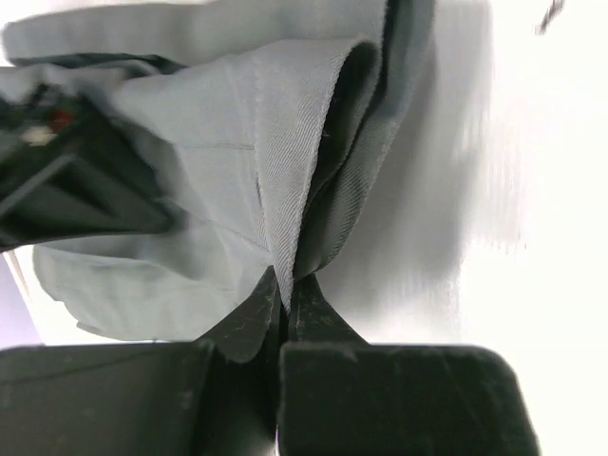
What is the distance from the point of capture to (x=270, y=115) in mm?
124

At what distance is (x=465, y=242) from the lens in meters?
0.17

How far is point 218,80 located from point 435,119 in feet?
0.32

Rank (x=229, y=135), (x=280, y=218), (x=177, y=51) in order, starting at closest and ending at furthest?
(x=280, y=218) → (x=229, y=135) → (x=177, y=51)

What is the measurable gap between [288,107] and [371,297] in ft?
0.42

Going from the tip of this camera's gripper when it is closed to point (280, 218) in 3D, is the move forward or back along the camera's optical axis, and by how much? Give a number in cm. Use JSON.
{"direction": "back", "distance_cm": 3.2}

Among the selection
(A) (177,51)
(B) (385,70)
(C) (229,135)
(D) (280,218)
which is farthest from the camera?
(A) (177,51)

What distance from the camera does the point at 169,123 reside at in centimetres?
19.1

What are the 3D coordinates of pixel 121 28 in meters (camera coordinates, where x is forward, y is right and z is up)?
(0.216, -0.109, 0.120)

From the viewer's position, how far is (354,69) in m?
0.14

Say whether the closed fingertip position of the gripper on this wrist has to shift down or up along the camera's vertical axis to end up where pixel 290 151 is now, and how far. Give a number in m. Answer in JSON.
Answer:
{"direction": "up", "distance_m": 0.042}

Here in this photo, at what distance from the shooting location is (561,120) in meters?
0.14

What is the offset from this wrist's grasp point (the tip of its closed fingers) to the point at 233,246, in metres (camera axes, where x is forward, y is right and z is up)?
(0.070, -0.038, 0.008)

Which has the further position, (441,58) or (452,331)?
(452,331)

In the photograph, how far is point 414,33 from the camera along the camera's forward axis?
5.48 inches

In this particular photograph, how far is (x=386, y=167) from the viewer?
18.4 cm

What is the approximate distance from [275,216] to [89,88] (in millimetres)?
172

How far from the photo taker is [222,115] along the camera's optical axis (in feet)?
0.55

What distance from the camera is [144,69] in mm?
215

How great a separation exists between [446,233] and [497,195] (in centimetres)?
2.8

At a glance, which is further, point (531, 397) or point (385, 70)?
point (531, 397)

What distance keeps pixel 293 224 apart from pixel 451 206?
0.303ft

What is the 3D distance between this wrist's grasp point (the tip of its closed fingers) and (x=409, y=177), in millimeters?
77

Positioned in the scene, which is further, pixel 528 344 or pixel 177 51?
pixel 177 51

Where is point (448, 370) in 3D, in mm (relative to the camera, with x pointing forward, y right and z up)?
(32, 12, -12)

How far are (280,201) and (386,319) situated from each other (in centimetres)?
12.2

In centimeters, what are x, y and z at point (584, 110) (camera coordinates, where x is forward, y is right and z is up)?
(13.6, 10.3, 4.5)
